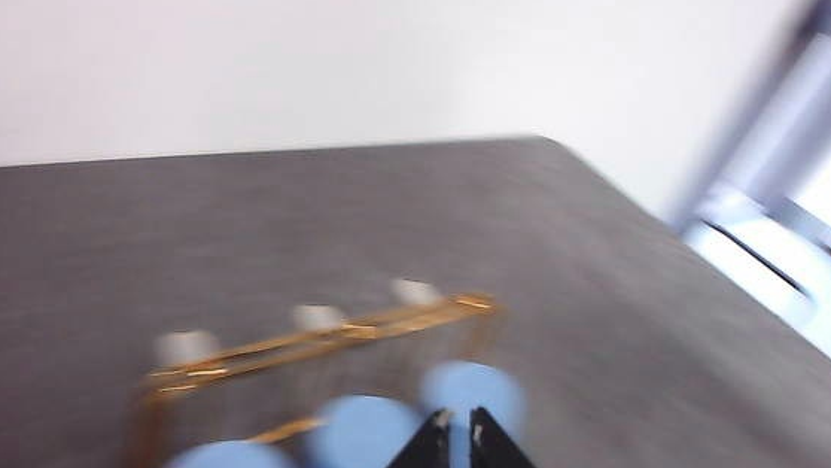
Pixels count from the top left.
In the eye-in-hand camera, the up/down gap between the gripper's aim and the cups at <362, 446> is 152 millimeters down.
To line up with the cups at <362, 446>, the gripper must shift left.
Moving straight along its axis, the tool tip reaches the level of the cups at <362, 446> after 211 millimeters.
